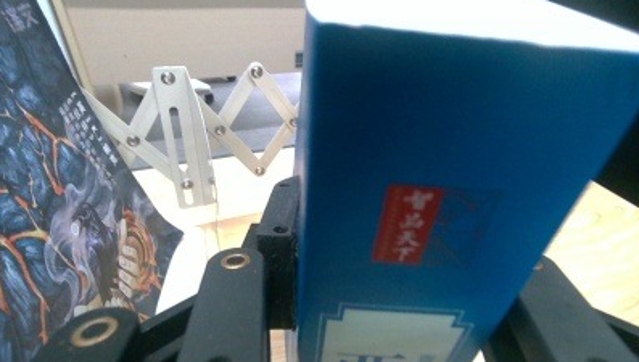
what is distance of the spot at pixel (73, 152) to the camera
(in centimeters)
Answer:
Approximately 20.9 centimeters.
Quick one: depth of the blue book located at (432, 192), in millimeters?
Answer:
Depth: 48 millimeters.
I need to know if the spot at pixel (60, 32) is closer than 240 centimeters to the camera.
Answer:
Yes.
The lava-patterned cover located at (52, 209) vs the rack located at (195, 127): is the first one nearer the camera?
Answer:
Yes.
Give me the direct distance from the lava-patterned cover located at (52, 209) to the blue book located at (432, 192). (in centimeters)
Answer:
roughly 20.0 centimeters
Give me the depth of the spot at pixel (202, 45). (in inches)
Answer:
52.4 inches from the camera.
